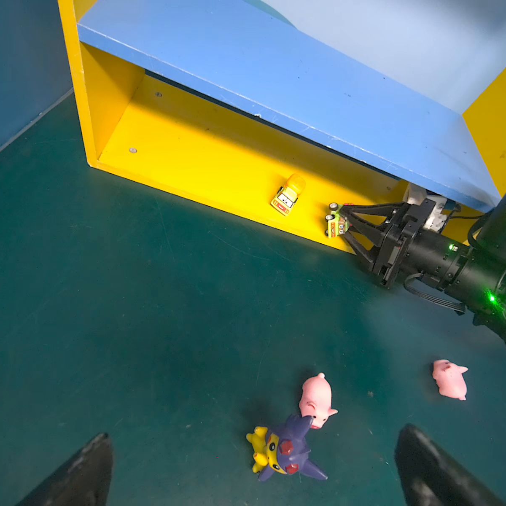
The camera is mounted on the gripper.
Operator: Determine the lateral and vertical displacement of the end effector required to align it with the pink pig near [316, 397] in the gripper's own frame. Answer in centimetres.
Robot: 6.6 cm right and 13.6 cm down
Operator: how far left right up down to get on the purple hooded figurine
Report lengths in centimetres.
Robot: 2.3 cm right and 12.3 cm down
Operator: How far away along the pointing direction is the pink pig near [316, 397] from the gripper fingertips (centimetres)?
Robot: 14.0 cm
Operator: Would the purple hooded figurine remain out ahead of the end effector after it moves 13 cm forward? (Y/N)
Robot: N
